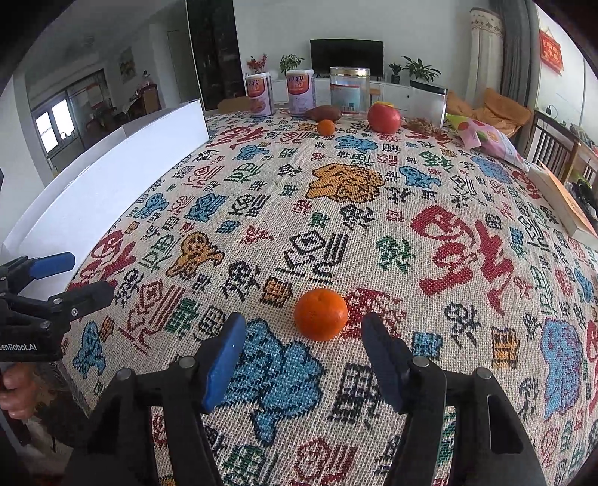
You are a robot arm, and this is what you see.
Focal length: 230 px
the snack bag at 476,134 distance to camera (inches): 12.3
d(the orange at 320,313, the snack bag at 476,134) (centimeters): 47.6
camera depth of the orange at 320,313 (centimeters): 12.9
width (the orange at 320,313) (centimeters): 3.1
